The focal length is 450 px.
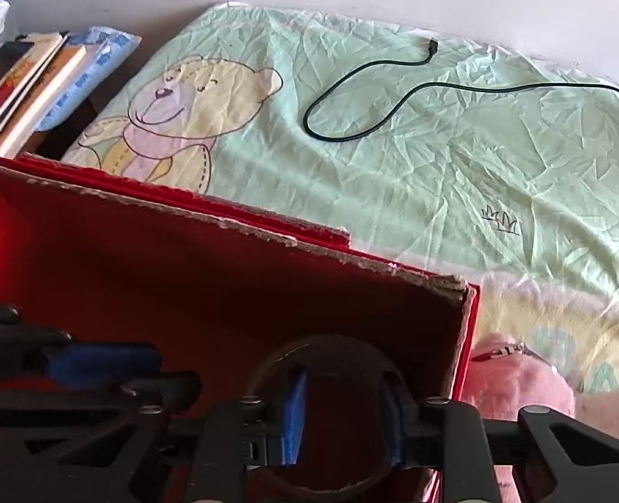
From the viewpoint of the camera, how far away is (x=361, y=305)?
7.82 inches

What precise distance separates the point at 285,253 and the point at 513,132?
307 millimetres

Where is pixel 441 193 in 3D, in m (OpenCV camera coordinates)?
(0.104, -0.047, 0.351)

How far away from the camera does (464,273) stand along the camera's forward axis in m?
0.308

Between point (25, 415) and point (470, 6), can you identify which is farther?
point (470, 6)

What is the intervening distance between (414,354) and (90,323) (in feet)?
0.747

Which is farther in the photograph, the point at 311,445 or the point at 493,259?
the point at 493,259

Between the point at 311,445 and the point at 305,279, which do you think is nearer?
the point at 305,279

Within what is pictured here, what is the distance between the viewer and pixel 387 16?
1.607 feet

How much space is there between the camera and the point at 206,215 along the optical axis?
18.3 cm

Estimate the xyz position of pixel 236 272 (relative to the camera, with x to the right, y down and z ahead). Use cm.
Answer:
(-3.5, 1.0, 21.5)

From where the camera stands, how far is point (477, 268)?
309mm

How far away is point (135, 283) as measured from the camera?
0.288m

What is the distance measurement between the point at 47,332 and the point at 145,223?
0.240 feet

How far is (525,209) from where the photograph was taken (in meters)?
0.338

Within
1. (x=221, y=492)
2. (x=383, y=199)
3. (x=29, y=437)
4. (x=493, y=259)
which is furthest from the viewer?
(x=383, y=199)

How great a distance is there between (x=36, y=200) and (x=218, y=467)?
0.741 ft

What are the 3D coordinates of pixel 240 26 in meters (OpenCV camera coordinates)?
(-0.088, -0.274, 0.504)

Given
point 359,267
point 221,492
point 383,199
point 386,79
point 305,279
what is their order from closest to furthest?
point 221,492, point 359,267, point 305,279, point 383,199, point 386,79

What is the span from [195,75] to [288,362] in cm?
35.0

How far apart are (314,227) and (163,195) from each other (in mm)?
69

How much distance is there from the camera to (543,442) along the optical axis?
70 millimetres

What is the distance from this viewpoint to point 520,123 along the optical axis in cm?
39.4
